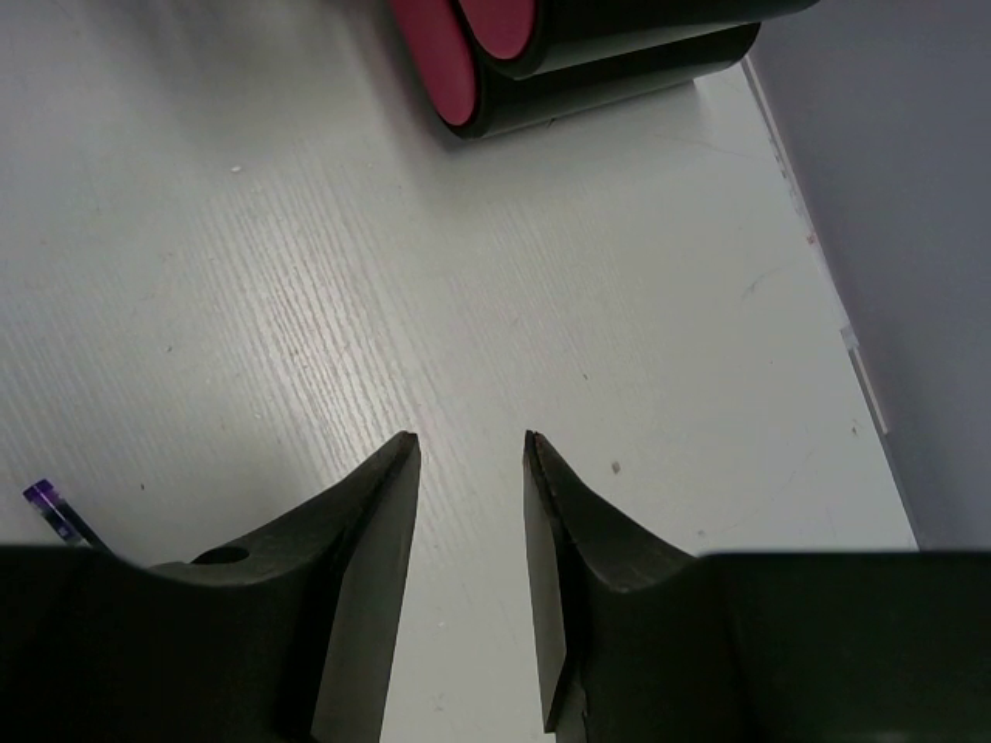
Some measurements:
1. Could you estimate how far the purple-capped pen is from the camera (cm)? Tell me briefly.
Looks like 23.8 centimetres.
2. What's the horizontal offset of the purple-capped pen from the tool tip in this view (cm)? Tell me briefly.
17.4 centimetres to the left, roughly.
